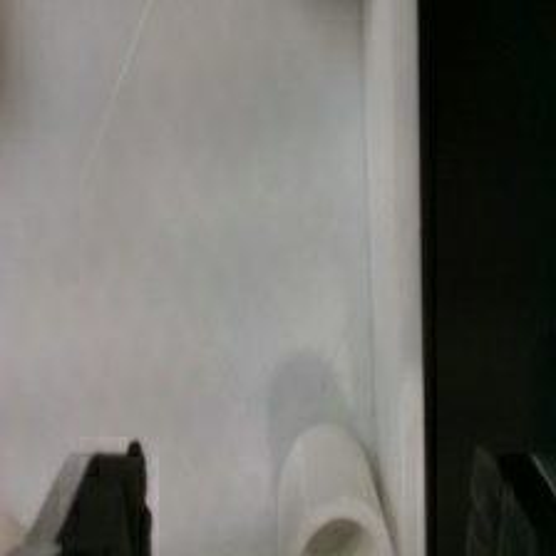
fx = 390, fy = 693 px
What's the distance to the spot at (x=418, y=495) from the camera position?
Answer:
4.4 in.
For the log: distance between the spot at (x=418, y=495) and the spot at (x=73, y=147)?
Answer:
They're about 4.5 in apart.
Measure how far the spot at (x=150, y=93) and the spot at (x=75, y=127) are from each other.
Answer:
I get 0.9 in.
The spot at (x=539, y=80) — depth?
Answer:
Maybe 4.8 in.
